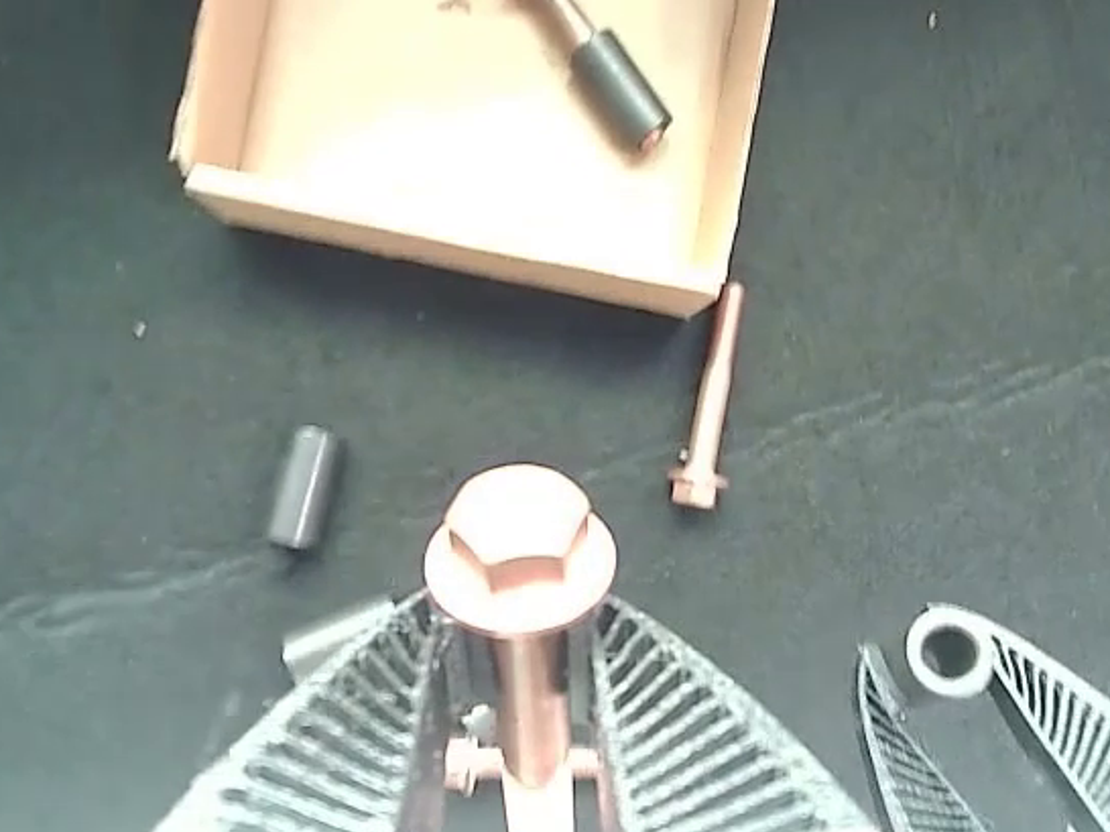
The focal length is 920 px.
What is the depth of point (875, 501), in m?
0.332
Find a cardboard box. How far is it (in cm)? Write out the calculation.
Pixel: (427, 222)
Endpoints: (191, 66), (746, 162)
Size in the image = sqrt((746 - 191)**2 + (162 - 66)**2) = 563 px
Actual size ~ 18.9 cm
Depth = focal length * actual size / size in the image = 920 * 18.9 / 563 = 30.9 cm
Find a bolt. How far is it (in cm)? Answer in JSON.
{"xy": [521, 556], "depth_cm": 11.0}
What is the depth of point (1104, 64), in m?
0.372
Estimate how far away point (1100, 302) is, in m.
0.352
